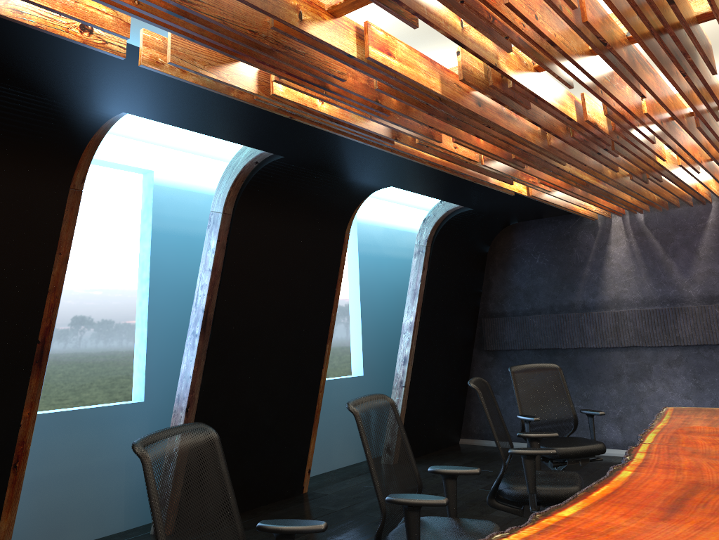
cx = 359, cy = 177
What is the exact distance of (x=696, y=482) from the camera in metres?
2.87

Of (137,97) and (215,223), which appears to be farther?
(215,223)

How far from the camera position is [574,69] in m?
3.47

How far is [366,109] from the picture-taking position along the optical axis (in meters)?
3.87

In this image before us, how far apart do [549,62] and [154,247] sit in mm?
4348

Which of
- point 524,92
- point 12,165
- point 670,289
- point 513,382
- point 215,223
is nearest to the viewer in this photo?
point 524,92

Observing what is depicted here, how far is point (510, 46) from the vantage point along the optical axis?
10.3 ft

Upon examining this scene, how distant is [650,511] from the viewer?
2.45m

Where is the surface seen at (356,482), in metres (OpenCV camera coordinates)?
(-0.03, 3.36, 6.78)

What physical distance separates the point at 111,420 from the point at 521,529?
4.31 metres

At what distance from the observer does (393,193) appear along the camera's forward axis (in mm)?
9006

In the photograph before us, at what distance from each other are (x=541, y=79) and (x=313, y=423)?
4424 millimetres

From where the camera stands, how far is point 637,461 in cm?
338

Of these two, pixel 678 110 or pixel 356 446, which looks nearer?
pixel 678 110

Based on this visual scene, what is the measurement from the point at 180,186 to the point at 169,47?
3630mm

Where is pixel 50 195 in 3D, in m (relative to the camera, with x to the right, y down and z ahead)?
(-2.12, 0.13, 4.22)

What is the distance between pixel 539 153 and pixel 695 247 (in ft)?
12.3

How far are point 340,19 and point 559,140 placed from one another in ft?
8.35

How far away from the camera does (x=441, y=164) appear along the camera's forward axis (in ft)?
17.1

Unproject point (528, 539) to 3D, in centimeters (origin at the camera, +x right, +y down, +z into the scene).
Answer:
(60, 128, 219)

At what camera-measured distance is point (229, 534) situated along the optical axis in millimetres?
2439

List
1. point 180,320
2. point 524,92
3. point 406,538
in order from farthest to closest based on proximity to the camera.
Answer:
point 180,320
point 524,92
point 406,538

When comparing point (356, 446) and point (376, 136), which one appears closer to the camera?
point (376, 136)
